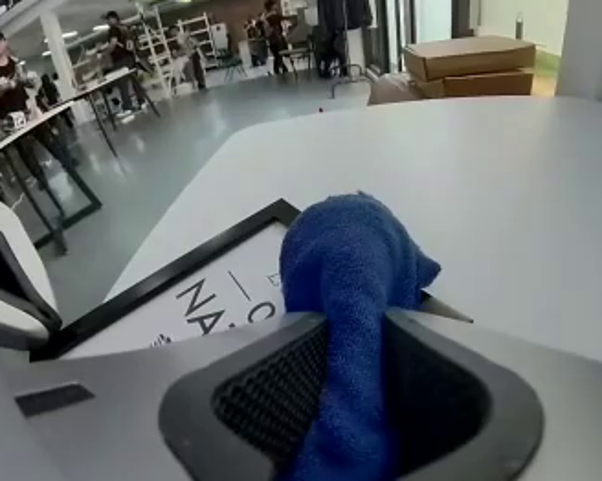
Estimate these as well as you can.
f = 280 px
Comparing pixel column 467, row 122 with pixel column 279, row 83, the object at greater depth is pixel column 279, row 83.
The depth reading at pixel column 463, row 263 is 15.0 cm.
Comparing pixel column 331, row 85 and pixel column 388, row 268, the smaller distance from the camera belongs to pixel column 388, row 268.
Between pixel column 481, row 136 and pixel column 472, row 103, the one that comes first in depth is pixel column 481, row 136.
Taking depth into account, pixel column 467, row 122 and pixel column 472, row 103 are 7.9 cm apart.
